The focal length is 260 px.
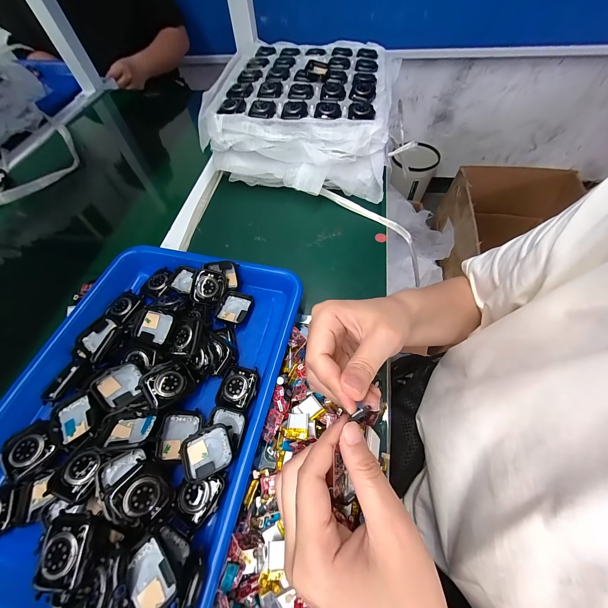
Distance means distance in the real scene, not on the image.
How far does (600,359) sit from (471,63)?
1.010 metres

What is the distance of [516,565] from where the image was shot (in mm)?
166

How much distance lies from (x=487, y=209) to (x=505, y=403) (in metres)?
0.891

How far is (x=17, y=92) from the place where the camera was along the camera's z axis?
54.7cm

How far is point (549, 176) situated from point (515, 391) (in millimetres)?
894

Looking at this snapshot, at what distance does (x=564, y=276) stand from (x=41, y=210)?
92.7 cm

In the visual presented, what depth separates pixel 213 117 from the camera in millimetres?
386

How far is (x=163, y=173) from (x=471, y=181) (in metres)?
0.978

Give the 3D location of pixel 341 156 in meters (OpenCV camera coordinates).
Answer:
(0.054, -0.212, 0.380)

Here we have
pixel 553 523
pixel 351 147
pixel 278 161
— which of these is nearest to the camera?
pixel 553 523

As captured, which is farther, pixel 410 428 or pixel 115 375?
pixel 410 428

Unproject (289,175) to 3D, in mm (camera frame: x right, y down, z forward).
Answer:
(-23, -201, 413)

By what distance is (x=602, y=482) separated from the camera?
5.51 inches

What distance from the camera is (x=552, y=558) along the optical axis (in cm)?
15.2

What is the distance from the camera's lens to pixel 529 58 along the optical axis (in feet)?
2.478

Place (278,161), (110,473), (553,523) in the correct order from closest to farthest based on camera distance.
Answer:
(553,523), (110,473), (278,161)

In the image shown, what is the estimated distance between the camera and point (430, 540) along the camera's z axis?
1.008ft

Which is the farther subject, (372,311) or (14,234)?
(14,234)

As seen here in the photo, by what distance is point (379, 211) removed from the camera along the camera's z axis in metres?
0.404

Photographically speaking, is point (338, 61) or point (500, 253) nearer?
point (500, 253)

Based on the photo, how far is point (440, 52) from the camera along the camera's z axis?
73.3 cm

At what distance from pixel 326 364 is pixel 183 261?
9.98 inches

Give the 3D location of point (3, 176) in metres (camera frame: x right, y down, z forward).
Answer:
(-0.567, -0.240, 0.499)
